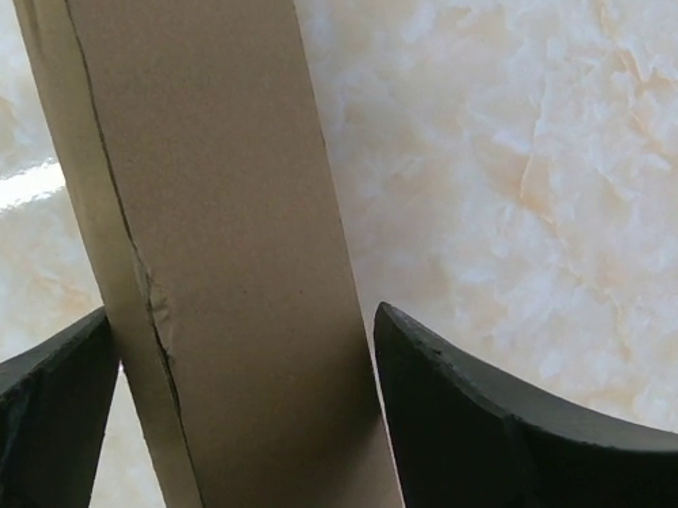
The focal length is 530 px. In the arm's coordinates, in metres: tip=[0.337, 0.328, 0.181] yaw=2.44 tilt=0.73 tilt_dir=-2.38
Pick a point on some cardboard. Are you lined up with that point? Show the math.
Cardboard: at (159, 19)
Where the gripper would land if lowered vertically: (247, 317)
Gap right in the picture: about -0.021 m
Gap up in the picture: about 0.071 m
Picture right, in the arm's axes = (cos(yaw), sin(yaw)) = (cos(2.44), sin(2.44)) = (-0.764, 0.645)
Picture up, in the arm's axes = (-sin(yaw), cos(yaw)) = (-0.645, -0.764)
Move = gap right * picture right + gap up * picture up = -0.021 * (-0.764, 0.645) + 0.071 * (-0.645, -0.764) = (-0.030, -0.068) m
New position = tip + move = (0.337, 0.328) + (-0.030, -0.068) = (0.307, 0.260) m
Distance to move = sqrt((-0.030)^2 + (-0.068)^2) = 0.074 m
Lined up (within 0.02 m)? 0.074 >= 0.02, so no
